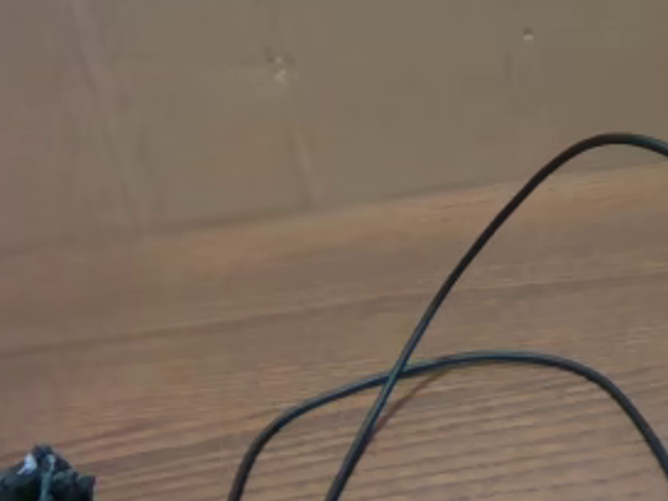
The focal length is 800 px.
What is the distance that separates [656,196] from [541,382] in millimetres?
216

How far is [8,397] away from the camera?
20.44 inches

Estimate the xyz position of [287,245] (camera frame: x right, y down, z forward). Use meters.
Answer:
(-0.031, -0.004, 0.615)

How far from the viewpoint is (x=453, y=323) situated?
0.463 m

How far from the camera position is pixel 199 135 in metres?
0.661

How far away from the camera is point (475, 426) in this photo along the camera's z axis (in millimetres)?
381

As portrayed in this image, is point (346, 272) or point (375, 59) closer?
point (346, 272)

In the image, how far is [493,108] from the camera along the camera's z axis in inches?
23.58

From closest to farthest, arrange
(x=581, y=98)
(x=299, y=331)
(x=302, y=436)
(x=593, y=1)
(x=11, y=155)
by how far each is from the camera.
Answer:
(x=302, y=436)
(x=299, y=331)
(x=593, y=1)
(x=581, y=98)
(x=11, y=155)

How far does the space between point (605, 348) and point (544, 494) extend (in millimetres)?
106

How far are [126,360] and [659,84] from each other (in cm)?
41.7

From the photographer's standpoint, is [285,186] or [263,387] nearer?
[263,387]

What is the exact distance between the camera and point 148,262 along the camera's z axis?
2.123 ft

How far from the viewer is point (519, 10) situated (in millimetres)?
561

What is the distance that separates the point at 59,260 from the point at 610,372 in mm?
467

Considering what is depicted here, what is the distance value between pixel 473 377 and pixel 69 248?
0.418 meters

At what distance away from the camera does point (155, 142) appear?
2.201 feet

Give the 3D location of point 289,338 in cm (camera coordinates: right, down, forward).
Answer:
(-2.4, 5.3, 49.6)

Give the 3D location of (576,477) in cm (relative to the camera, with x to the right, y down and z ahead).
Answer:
(10.5, 9.9, 33.5)

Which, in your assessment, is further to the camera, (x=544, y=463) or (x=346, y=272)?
(x=346, y=272)

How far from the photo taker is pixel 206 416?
0.447m

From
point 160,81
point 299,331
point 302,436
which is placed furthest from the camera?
point 160,81

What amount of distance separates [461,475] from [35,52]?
1.587ft
